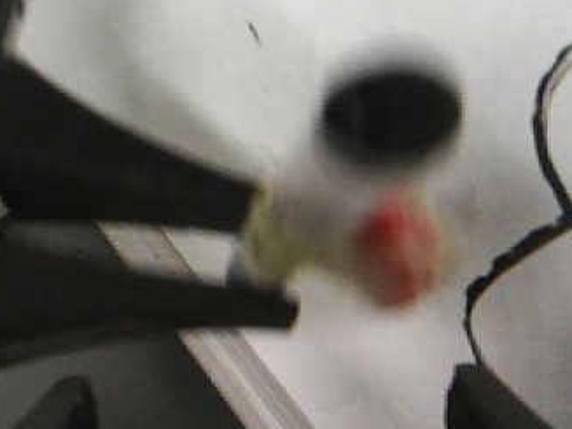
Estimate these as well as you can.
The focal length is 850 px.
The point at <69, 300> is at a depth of 6.6 inches.
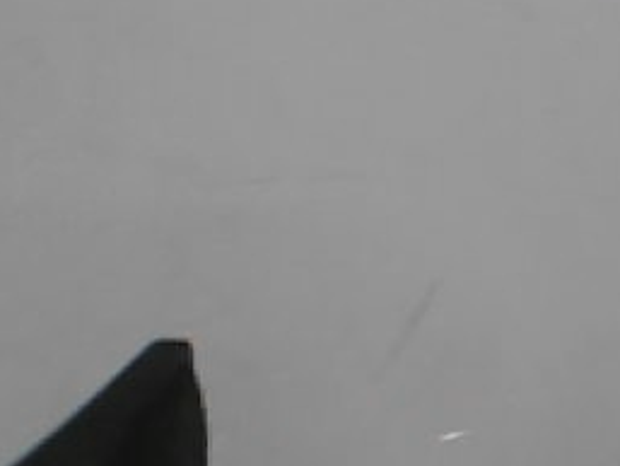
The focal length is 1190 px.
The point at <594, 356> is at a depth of 6.8 inches.
